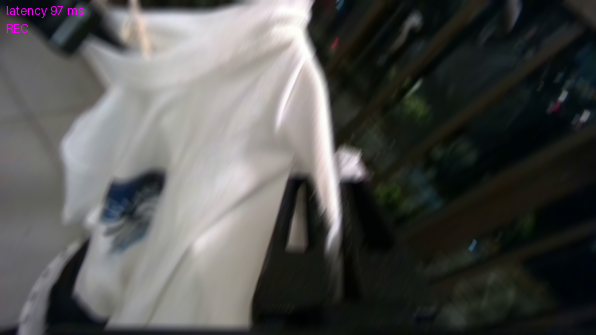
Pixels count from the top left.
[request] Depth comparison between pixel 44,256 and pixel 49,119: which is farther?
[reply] I think pixel 49,119.
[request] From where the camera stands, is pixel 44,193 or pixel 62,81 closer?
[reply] That's pixel 44,193.
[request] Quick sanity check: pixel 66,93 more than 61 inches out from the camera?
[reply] No.
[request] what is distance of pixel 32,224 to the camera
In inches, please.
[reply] Looks like 33.7 inches.
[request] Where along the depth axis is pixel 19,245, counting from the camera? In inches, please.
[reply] It's about 32.0 inches away.
